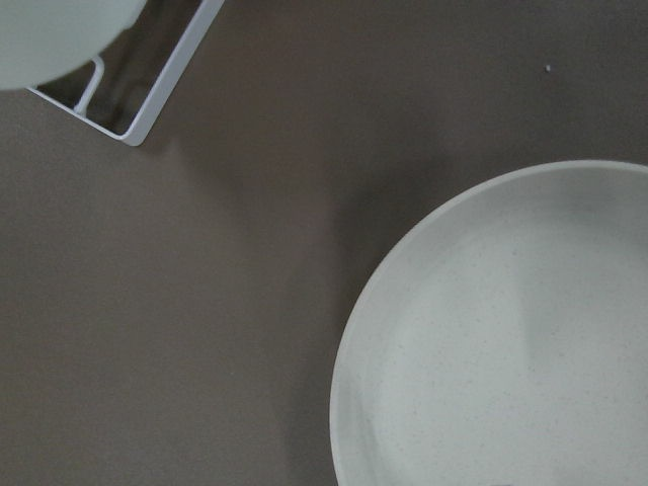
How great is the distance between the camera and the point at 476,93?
21.3cm

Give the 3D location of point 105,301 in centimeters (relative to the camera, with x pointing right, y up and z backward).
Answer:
(-10.2, -2.6, -21.9)

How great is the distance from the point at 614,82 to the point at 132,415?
0.266 meters

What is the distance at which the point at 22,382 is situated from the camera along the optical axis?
22.0 cm

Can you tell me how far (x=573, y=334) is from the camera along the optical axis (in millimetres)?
206

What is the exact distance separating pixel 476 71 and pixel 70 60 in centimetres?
16.5

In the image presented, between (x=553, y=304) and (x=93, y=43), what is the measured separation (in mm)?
198

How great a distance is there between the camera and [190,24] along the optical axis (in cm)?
21.0

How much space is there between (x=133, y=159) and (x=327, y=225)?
9.6 centimetres

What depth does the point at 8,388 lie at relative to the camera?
0.220 metres

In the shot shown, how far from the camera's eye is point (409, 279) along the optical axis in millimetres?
201

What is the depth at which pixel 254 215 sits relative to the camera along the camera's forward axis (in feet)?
0.710

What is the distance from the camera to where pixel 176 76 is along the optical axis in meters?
0.217

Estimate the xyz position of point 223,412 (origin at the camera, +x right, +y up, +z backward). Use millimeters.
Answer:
(-46, -76, -215)

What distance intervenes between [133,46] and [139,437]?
0.595 ft

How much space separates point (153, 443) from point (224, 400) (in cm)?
3.9

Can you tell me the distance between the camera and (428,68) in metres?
0.214

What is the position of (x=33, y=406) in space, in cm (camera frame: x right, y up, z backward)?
(-13.6, -7.5, -21.9)
